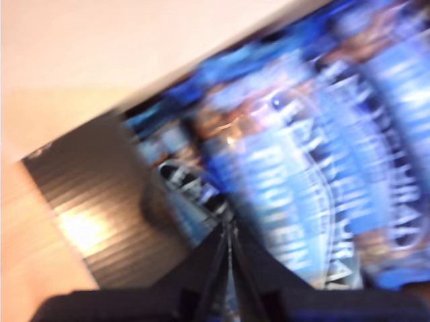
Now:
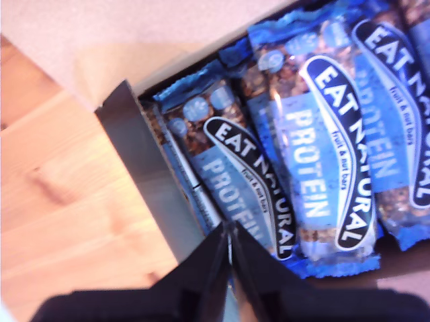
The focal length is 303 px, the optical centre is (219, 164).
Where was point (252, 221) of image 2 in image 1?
hidden
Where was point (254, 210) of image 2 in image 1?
hidden
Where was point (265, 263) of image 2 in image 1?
on the gripper
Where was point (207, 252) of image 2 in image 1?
on the gripper
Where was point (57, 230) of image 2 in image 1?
out of view
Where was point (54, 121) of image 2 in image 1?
out of view
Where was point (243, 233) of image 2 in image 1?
on the gripper
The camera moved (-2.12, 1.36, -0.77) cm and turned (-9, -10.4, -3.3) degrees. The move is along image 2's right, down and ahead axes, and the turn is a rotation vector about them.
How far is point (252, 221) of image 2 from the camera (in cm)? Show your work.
Same point in image 1: hidden, so can't triangulate
Depth ≈ 16.8 cm
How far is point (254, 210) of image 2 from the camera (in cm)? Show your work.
Same point in image 1: hidden, so can't triangulate
Depth ≈ 16.5 cm
